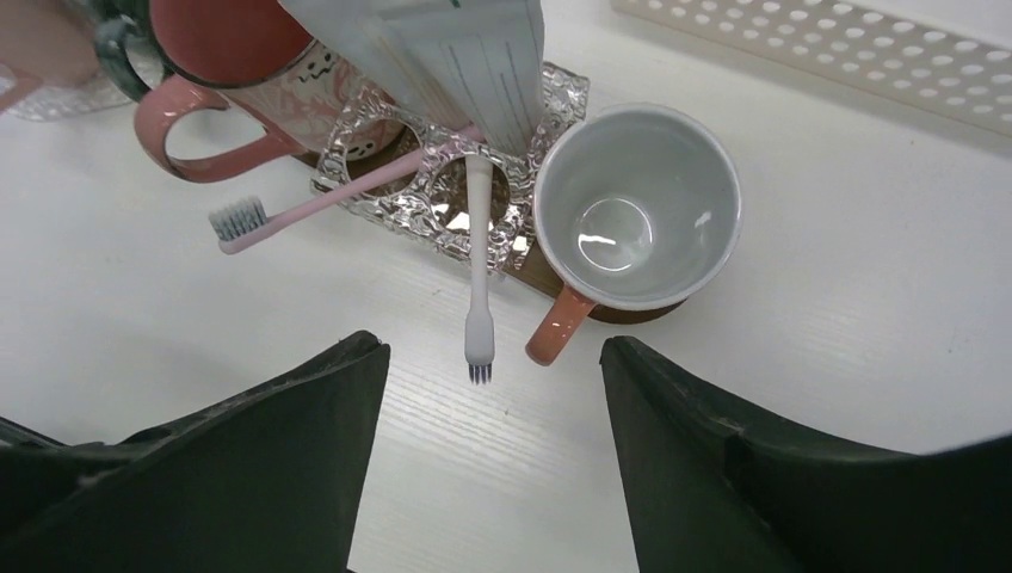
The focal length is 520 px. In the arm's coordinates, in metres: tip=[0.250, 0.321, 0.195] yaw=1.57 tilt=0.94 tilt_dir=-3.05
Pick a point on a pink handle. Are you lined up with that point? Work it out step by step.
Pink handle: at (560, 327)
Where the gripper would land, going straight down: (532, 329)
Error right in the picture ~ 0.019 m
Error up in the picture ~ 0.004 m
Picture right, in the arm's axes = (cos(yaw), sin(yaw)) = (cos(1.57), sin(1.57)) = (0.001, 1.000)
Picture up, in the arm's axes = (-sin(yaw), cos(yaw)) = (-1.000, 0.001)
Move = error right * picture right + error up * picture up = 0.019 * (0.001, 1.000) + 0.004 * (-1.000, 0.001) = (-0.004, 0.019) m
Target = tip + move = (0.250, 0.321) + (-0.004, 0.019) = (0.246, 0.340) m
Distance to move = sqrt((-0.004)**2 + 0.019**2) = 0.019 m
Lined up (within 0.02 m)? 0.019 < 0.02, so yes
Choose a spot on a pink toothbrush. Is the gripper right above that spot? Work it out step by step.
Pink toothbrush: at (324, 197)
Where the gripper would land, going straight down: (532, 329)
Error right in the picture ~ -0.085 m
Error up in the picture ~ 0.059 m
Picture right, in the arm's axes = (cos(yaw), sin(yaw)) = (cos(1.57), sin(1.57)) = (0.001, 1.000)
Picture up, in the arm's axes = (-sin(yaw), cos(yaw)) = (-1.000, 0.001)
Move = error right * picture right + error up * picture up = -0.085 * (0.001, 1.000) + 0.059 * (-1.000, 0.001) = (-0.059, -0.085) m
Target = tip + move = (0.250, 0.321) + (-0.059, -0.085) = (0.191, 0.236) m
Distance to move = sqrt((-0.059)**2 + (-0.085)**2) = 0.103 m
Lined up (within 0.02 m)? 0.103 >= 0.02, so no
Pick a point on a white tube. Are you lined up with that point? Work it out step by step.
White tube: at (442, 59)
Where the gripper would land, going straight down: (532, 329)
Error right in the picture ~ -0.018 m
Error up in the picture ~ 0.089 m
Picture right, in the arm's axes = (cos(yaw), sin(yaw)) = (cos(1.57), sin(1.57)) = (0.001, 1.000)
Picture up, in the arm's axes = (-sin(yaw), cos(yaw)) = (-1.000, 0.001)
Move = error right * picture right + error up * picture up = -0.018 * (0.001, 1.000) + 0.089 * (-1.000, 0.001) = (-0.089, -0.018) m
Target = tip + move = (0.250, 0.321) + (-0.089, -0.018) = (0.161, 0.303) m
Distance to move = sqrt((-0.089)**2 + (-0.018)**2) = 0.091 m
Lined up (within 0.02 m)? 0.091 >= 0.02, so no
